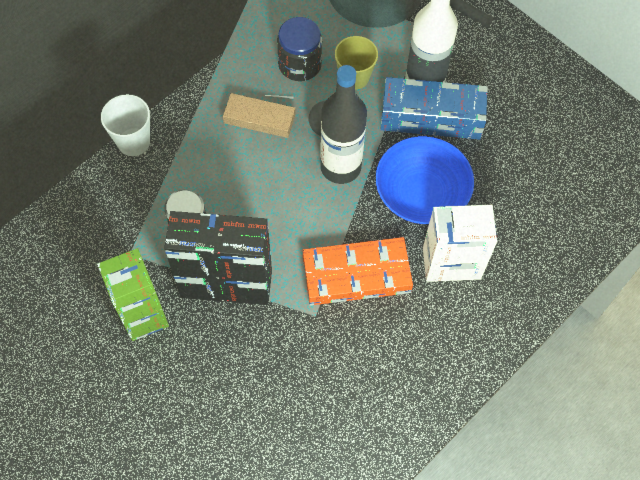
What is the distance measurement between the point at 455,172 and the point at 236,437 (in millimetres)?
612

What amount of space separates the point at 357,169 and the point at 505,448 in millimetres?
1028

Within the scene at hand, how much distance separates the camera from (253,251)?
4.929ft

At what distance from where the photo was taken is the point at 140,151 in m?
1.804

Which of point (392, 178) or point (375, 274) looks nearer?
point (375, 274)

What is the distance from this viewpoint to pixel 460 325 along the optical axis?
168.7 cm

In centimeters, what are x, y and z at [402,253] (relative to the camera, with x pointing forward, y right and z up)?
(169.6, 14.2, -2.3)

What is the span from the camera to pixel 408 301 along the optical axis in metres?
1.704

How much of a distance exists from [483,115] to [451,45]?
0.140 m

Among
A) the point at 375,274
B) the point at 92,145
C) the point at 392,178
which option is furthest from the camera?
the point at 92,145

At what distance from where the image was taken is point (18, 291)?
5.590 ft

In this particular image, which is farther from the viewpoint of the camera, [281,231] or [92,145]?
[92,145]

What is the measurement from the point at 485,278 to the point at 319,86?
0.488 metres

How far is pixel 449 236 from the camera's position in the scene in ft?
5.156

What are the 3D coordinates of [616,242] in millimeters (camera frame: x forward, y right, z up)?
(1754, 528, -4)

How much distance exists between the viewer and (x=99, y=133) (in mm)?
2394

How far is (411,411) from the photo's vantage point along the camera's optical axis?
162.5 centimetres

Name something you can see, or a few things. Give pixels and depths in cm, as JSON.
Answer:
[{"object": "bowl", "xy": [423, 178], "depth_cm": 179.7}]
